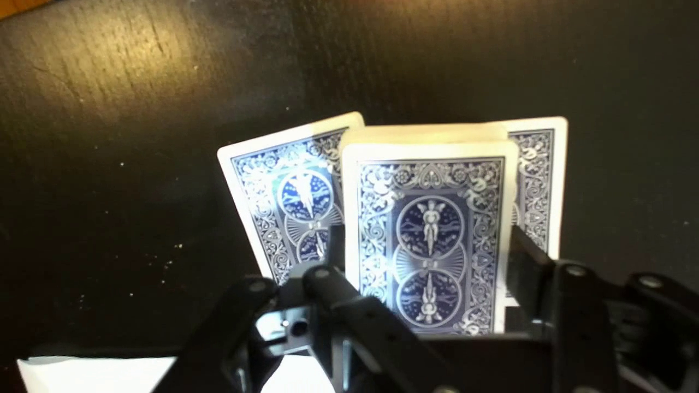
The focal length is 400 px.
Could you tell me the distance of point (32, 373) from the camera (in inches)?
8.38

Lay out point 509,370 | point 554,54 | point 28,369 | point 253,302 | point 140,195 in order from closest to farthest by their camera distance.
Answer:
point 509,370, point 253,302, point 554,54, point 140,195, point 28,369

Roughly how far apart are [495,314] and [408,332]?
84mm

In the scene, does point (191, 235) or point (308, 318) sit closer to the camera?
point (308, 318)

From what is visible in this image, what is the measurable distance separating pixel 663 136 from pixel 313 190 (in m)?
0.151

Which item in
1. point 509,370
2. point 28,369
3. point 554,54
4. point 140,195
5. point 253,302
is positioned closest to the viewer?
point 509,370

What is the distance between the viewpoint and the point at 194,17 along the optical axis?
0.163 meters

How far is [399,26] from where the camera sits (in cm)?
16.1

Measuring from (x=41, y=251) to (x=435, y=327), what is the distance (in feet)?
0.626

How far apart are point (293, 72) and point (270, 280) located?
0.301 feet

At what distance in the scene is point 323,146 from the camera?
173mm

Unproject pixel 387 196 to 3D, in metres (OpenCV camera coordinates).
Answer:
(0.013, -0.001, 0.148)

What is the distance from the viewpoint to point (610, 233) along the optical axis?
183mm

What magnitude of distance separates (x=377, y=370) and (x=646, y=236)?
0.166m

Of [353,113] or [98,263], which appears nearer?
[353,113]

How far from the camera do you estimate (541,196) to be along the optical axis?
0.178 m

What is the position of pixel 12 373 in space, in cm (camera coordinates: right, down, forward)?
(-18.5, 9.5, 21.9)

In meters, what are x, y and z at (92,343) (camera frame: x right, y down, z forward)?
(-0.136, 0.075, 0.211)

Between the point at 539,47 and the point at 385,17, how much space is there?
6.3 cm

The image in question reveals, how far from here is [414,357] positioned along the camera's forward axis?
0.256 feet

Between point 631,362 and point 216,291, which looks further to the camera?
point 216,291

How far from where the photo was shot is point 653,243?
183mm

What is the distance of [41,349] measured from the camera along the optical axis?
213 millimetres
